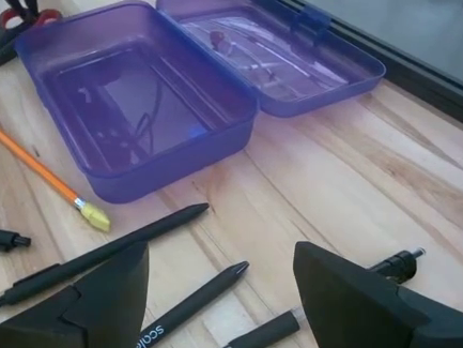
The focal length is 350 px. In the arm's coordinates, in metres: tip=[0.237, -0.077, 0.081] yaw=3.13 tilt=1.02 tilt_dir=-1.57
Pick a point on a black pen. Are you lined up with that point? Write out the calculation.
Black pen: at (203, 296)
Where the gripper would land if lowered straight down: (214, 342)
Error right in the image: about -0.005 m
Error up in the image: about 0.024 m
Image right, in the arm's axes = (cos(yaw), sin(yaw)) = (cos(3.13), sin(3.13)) = (-1.000, 0.012)
Image up, in the arm's axes = (-sin(yaw), cos(yaw)) = (-0.012, -1.000)
Move = error right * image right + error up * image up = -0.005 * (-1.000, 0.012) + 0.024 * (-0.012, -1.000) = (0.005, -0.024) m
Target = tip + move = (0.237, -0.077) + (0.005, -0.024) = (0.242, -0.101) m
Distance to move = sqrt(0.005^2 + (-0.024)^2) = 0.025 m
Lined up (within 0.02 m)? 0.025 >= 0.02, so no
